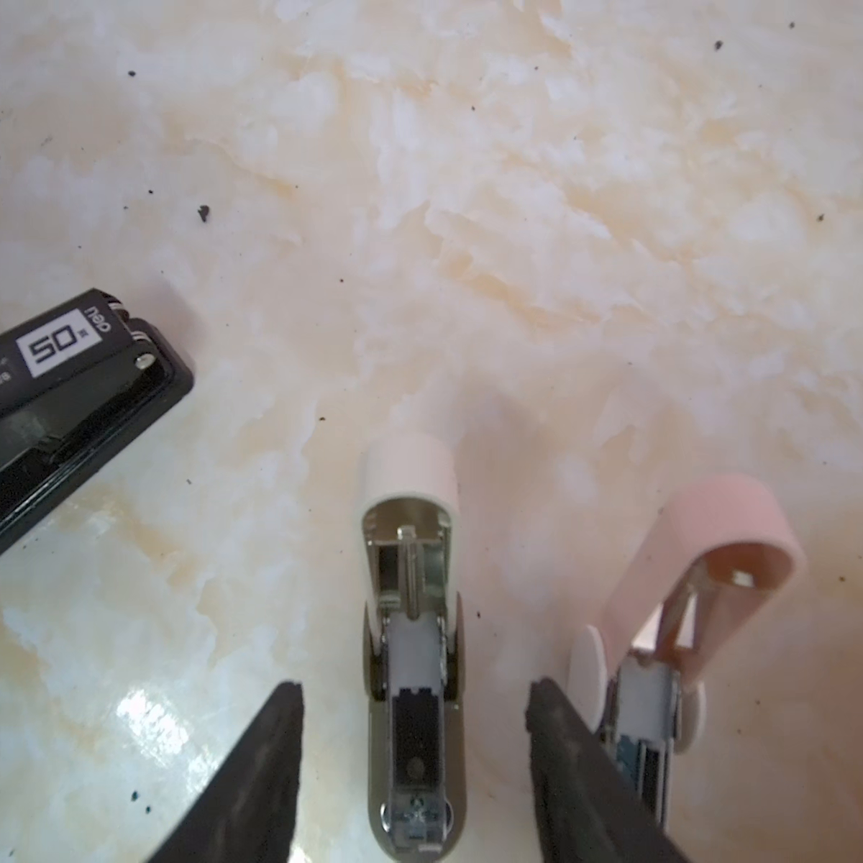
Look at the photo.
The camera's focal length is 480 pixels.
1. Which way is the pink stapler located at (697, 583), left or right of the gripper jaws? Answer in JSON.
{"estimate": "right"}
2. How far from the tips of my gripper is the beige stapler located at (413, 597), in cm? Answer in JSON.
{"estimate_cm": 3}
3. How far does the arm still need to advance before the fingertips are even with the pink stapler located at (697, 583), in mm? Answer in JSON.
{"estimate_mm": 12}
